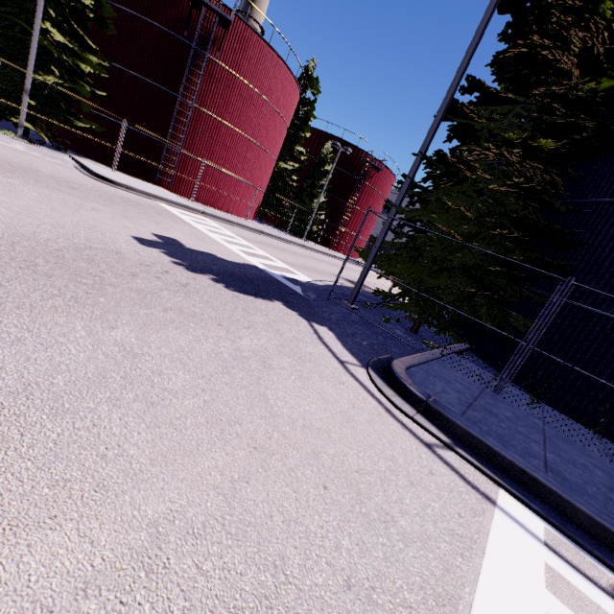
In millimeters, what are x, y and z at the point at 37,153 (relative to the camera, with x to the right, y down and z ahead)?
(-12525, -7167, 14289)

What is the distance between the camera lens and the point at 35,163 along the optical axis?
11836 mm

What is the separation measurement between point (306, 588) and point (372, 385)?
3.69 m

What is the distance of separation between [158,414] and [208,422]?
46 cm

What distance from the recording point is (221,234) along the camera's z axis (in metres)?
14.5

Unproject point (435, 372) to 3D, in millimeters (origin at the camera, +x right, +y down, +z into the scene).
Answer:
(2844, 1459, 6816)

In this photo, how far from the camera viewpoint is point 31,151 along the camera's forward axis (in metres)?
14.1

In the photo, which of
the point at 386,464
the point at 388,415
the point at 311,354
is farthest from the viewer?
the point at 311,354

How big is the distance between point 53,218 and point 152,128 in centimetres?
1796

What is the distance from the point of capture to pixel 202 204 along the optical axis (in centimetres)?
2305

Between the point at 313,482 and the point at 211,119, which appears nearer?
the point at 313,482

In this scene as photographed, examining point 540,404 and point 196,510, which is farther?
point 540,404

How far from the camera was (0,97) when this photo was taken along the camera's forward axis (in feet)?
51.2

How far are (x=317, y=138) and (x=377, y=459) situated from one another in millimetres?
39383

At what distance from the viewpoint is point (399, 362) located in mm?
6379

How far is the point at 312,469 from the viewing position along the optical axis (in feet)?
9.81

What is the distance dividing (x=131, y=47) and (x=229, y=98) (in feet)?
20.5

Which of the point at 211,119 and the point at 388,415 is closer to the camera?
the point at 388,415

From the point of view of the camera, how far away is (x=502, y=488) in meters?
4.06

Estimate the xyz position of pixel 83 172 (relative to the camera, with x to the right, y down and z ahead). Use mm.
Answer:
(-10518, -6356, 14477)

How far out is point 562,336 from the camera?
29.8 feet

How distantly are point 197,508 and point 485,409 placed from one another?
18.7 ft

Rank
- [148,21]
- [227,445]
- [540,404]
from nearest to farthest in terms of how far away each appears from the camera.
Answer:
[227,445] < [540,404] < [148,21]
